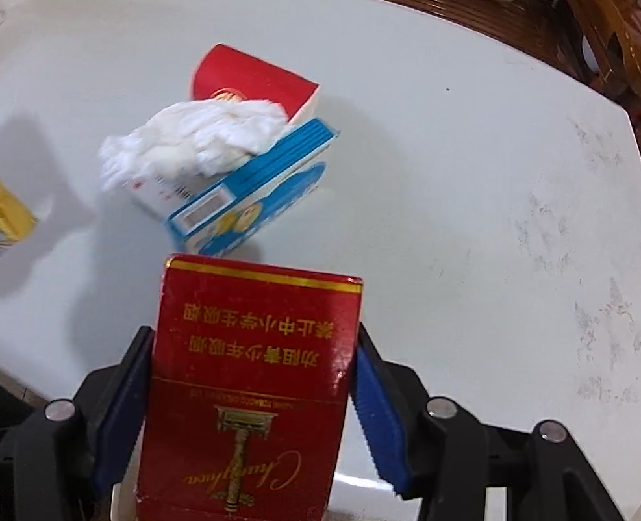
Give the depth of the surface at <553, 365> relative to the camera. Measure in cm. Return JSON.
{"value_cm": 25.8}
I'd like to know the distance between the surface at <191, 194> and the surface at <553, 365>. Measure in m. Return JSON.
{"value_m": 0.281}
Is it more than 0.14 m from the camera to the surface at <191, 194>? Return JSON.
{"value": true}
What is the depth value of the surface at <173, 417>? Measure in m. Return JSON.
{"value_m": 0.095}
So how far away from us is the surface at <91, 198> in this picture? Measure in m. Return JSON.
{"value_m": 0.252}
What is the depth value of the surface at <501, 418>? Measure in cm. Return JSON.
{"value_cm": 24.0}
